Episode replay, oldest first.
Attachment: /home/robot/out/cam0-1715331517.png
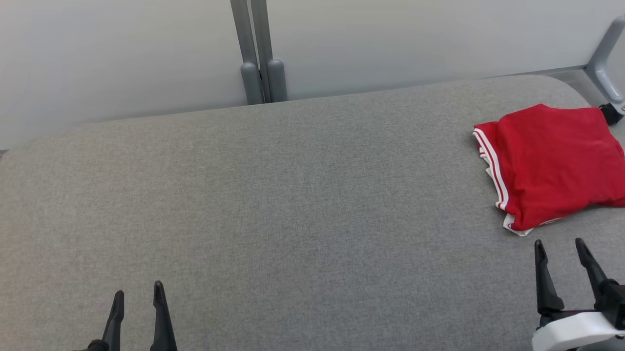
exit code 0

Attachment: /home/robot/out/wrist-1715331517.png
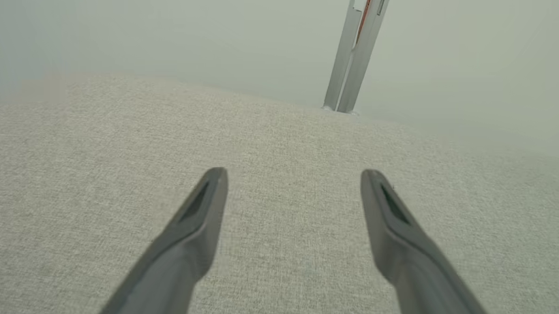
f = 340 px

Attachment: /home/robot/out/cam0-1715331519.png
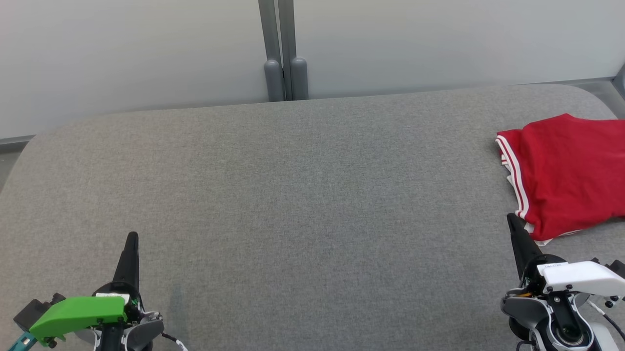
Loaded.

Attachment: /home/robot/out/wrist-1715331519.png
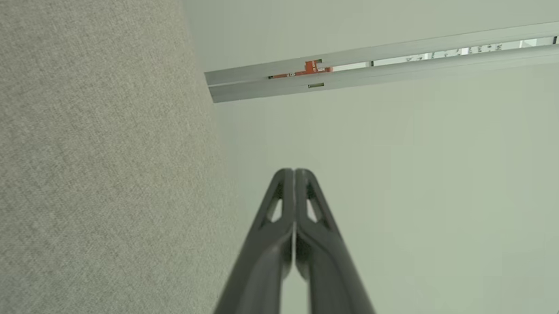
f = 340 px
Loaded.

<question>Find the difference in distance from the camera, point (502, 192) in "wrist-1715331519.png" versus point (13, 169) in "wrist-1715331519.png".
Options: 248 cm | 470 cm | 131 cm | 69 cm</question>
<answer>69 cm</answer>
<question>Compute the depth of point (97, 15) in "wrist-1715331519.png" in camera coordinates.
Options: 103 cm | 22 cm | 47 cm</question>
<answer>22 cm</answer>
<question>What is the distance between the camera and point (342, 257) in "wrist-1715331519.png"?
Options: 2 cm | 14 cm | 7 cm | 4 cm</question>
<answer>7 cm</answer>
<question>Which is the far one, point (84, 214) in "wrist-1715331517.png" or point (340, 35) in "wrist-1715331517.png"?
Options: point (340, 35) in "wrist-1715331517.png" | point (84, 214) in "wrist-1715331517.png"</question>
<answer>point (340, 35) in "wrist-1715331517.png"</answer>
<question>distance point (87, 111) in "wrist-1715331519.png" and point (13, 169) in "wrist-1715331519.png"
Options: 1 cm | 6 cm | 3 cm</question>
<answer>6 cm</answer>
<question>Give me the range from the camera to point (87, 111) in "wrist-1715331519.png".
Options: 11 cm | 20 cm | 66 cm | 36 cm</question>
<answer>20 cm</answer>
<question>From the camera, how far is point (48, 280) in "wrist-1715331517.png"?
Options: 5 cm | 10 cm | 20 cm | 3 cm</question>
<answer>20 cm</answer>
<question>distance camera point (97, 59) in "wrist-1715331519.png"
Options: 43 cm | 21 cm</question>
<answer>21 cm</answer>
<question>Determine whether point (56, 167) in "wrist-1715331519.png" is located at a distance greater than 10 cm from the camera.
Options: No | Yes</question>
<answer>Yes</answer>
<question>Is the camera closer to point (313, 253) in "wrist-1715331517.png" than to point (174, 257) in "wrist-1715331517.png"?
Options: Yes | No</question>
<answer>No</answer>
